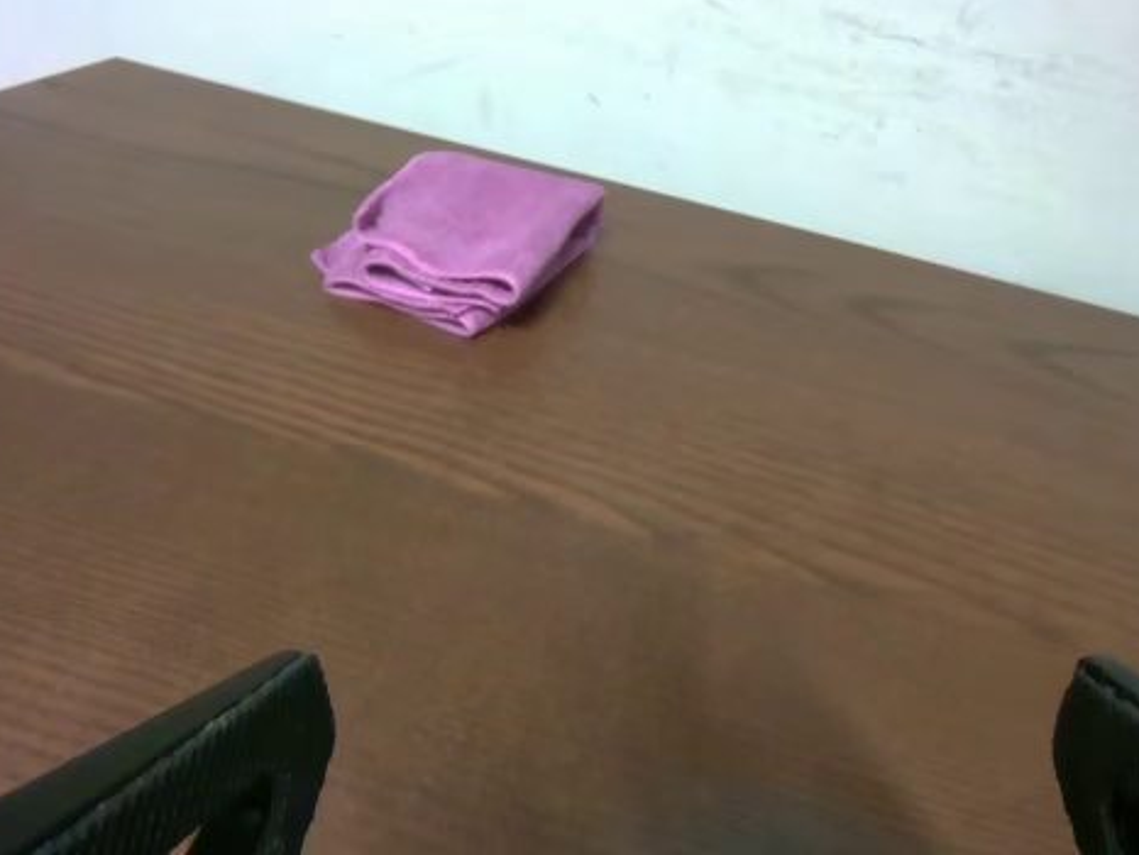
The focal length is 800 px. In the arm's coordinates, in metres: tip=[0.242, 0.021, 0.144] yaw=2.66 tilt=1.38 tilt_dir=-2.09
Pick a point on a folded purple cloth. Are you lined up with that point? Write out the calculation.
Folded purple cloth: at (465, 240)
Spot straight below the gripper: below the picture
Error right in the picture ~ -0.100 m
Error up in the picture ~ 0.346 m
Picture right, in the arm's axes = (cos(yaw), sin(yaw)) = (cos(2.66), sin(2.66)) = (-0.886, 0.463)
Picture up, in the arm's axes = (-sin(yaw), cos(yaw)) = (-0.463, -0.886)
Move = error right * picture right + error up * picture up = -0.100 * (-0.886, 0.463) + 0.346 * (-0.463, -0.886) = (-0.072, -0.353) m
Goal = tip + move = (0.242, 0.021) + (-0.072, -0.353) = (0.170, -0.332) m
Distance to move = sqrt((-0.072)**2 + (-0.353)**2) = 0.360 m
Lined up (within 0.02 m)? 0.360 >= 0.02, so no
